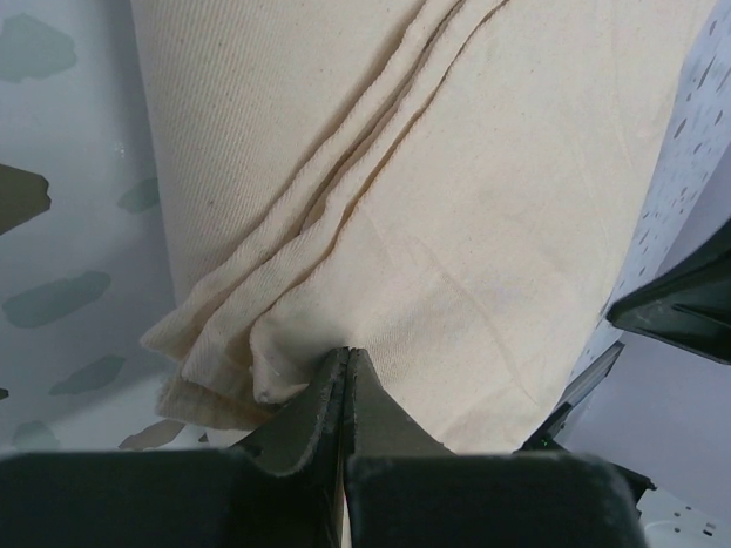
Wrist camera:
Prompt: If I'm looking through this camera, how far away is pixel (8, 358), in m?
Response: 0.104 m.

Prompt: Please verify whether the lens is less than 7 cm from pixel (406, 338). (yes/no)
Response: No

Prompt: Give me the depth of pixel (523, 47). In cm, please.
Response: That's 15.3 cm.

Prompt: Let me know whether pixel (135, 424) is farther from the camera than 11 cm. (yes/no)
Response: Yes

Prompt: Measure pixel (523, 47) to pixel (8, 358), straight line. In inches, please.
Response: 6.8 in

